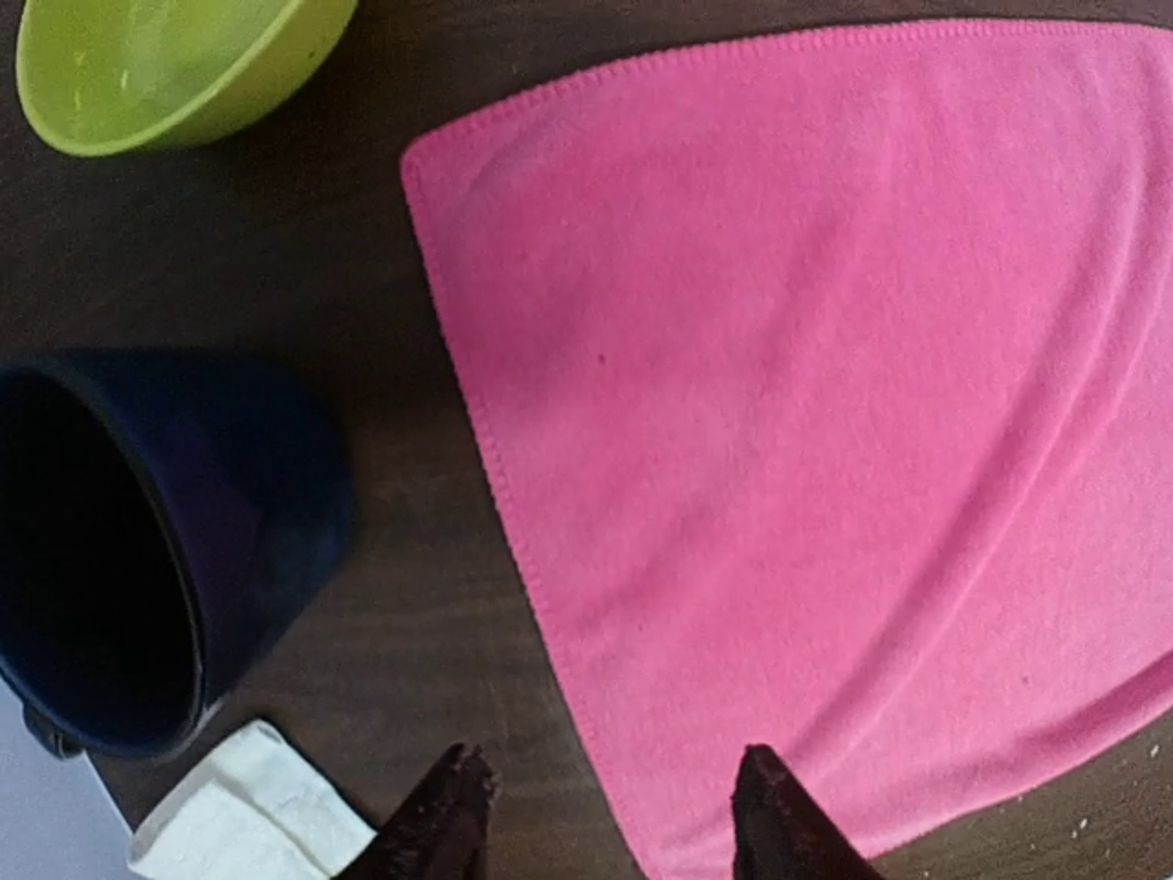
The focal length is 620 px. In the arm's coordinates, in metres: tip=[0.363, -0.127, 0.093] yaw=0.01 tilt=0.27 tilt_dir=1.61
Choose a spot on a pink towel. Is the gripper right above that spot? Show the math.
Pink towel: at (803, 307)
Where the gripper would land: (611, 596)
Gap right in the picture ≈ 0.052 m
Gap up in the picture ≈ 0.083 m
Picture right, in the arm's axes = (cos(yaw), sin(yaw)) = (cos(0.01), sin(0.01)) = (1.000, 0.010)
Picture up, in the arm's axes = (-sin(yaw), cos(yaw)) = (-0.010, 1.000)
Move = gap right · picture right + gap up · picture up = 0.052 · (1.000, 0.010) + 0.083 · (-0.010, 1.000) = (0.051, 0.084) m
Target = tip + move = (0.363, -0.127) + (0.051, 0.084) = (0.414, -0.043) m
Length of the move = √(0.051² + 0.084²) = 0.098 m
Lined up (within 0.02 m)? 0.098 ≥ 0.02, so no
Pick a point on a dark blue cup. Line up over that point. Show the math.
Dark blue cup: at (176, 495)
Where the gripper would land: (611, 596)
Gap right in the picture ≈ -0.075 m
Gap up in the picture ≈ 0.047 m
Picture right, in the arm's axes = (cos(yaw), sin(yaw)) = (cos(0.01), sin(0.01)) = (1.000, 0.010)
Picture up, in the arm's axes = (-sin(yaw), cos(yaw)) = (-0.010, 1.000)
Move = gap right · picture right + gap up · picture up = -0.075 · (1.000, 0.010) + 0.047 · (-0.010, 1.000) = (-0.075, 0.046) m
Target = tip + move = (0.363, -0.127) + (-0.075, 0.046) = (0.288, -0.081) m
Length of the move = √((-0.075)² + 0.046²) = 0.088 m
Lined up already (within 0.02 m)? 0.088 ≥ 0.02, so no
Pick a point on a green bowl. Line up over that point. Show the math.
Green bowl: at (116, 99)
Where the gripper would land: (611, 596)
Gap right in the picture ≈ -0.150 m
Gap up in the picture ≈ 0.155 m
Picture right, in the arm's axes = (cos(yaw), sin(yaw)) = (cos(0.01), sin(0.01)) = (1.000, 0.010)
Picture up, in the arm's axes = (-sin(yaw), cos(yaw)) = (-0.010, 1.000)
Move = gap right · picture right + gap up · picture up = -0.150 · (1.000, 0.010) + 0.155 · (-0.010, 1.000) = (-0.152, 0.153) m
Target = tip + move = (0.363, -0.127) + (-0.152, 0.153) = (0.211, 0.026) m
Length of the move = √((-0.152)² + 0.153²) = 0.216 m
Lined up already (within 0.02 m)? 0.216 ≥ 0.02, so no
